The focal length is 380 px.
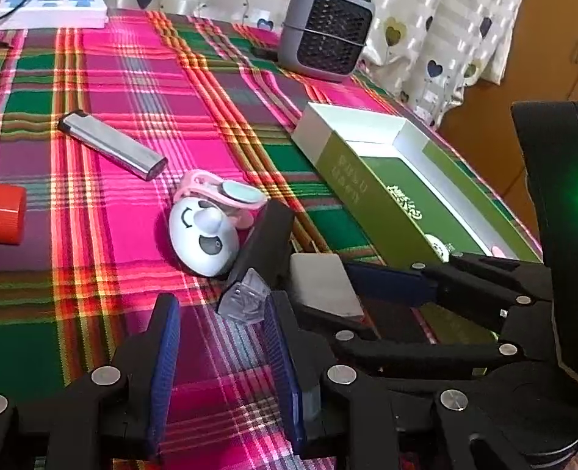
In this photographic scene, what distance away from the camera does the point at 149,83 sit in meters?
0.30

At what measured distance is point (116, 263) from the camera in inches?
6.47

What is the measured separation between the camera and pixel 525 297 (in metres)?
0.14

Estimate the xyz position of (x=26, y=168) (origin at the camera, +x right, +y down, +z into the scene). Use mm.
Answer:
(-150, -37, 176)

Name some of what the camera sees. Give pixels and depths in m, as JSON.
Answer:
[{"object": "charger", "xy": [323, 282], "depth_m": 0.181}]

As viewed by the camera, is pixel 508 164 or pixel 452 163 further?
pixel 508 164

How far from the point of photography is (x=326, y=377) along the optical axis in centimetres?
8.2

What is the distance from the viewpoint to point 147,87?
0.29m

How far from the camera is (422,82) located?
0.98 meters

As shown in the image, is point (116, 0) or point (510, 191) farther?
point (510, 191)

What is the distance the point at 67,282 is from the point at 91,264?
0.052ft

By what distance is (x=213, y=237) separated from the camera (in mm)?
176

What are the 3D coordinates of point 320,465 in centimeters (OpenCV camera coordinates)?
(1.7, 9.7, 13.9)

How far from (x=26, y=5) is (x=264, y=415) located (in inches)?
18.19

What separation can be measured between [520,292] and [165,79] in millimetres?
324

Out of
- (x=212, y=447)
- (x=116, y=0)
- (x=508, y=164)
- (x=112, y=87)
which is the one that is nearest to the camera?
(x=212, y=447)

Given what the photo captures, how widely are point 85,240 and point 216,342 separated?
8.1 centimetres

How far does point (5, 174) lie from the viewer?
16.7 cm
